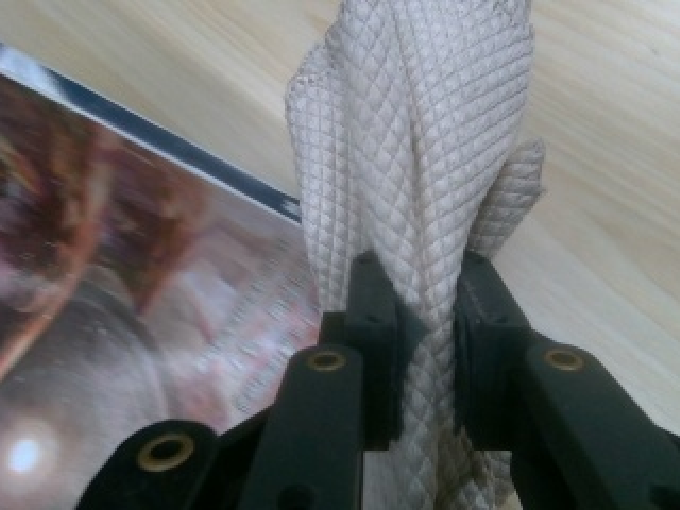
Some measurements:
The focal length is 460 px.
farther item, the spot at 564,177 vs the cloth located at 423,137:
spot at 564,177
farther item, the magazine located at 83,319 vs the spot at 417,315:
magazine located at 83,319
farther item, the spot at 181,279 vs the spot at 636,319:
spot at 181,279
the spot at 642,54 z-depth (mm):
155
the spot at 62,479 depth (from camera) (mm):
140
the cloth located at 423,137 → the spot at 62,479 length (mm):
140
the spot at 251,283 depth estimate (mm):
148
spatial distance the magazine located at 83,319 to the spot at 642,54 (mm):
211
